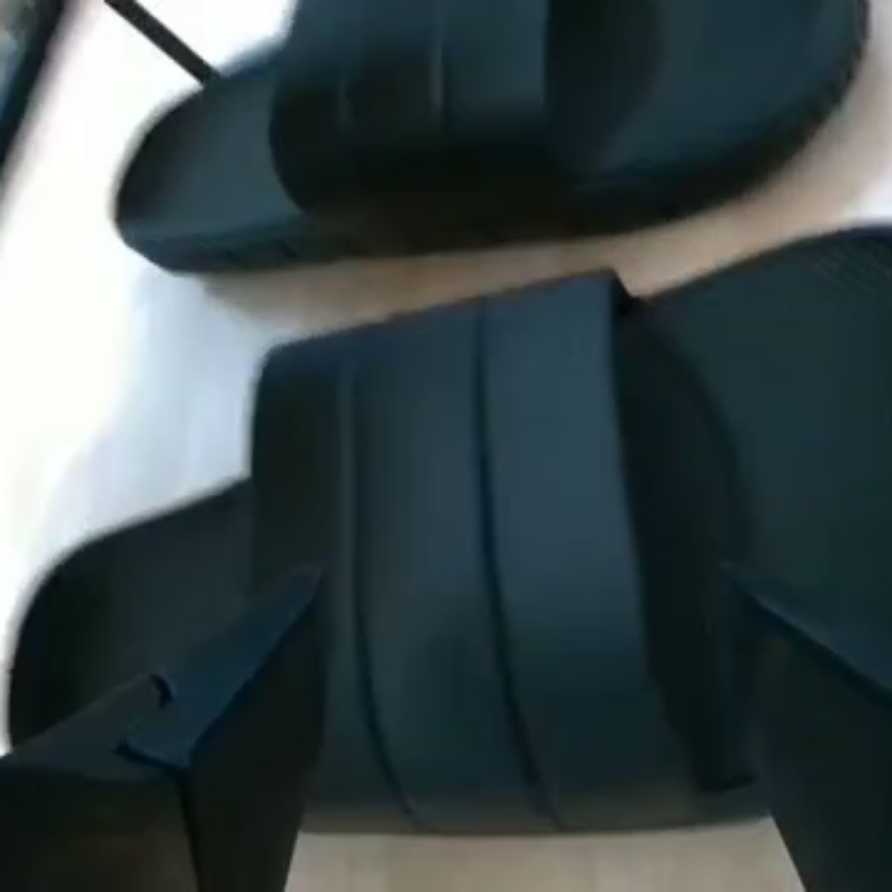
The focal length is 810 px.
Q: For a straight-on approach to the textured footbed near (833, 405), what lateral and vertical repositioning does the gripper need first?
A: 0.058 m to the right, 0.015 m up
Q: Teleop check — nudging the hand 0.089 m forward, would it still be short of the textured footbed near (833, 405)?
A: No
